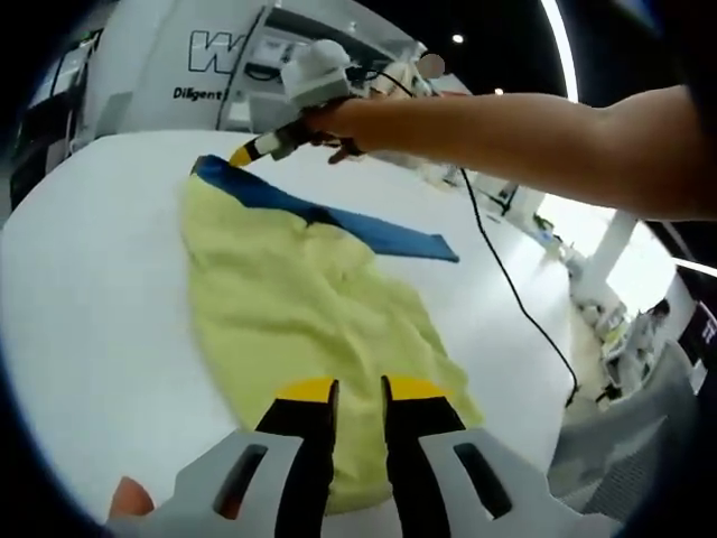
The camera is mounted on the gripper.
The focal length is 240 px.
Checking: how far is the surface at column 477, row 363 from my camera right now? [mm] 198 millimetres
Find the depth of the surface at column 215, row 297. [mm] 140 millimetres
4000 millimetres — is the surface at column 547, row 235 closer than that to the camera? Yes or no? yes
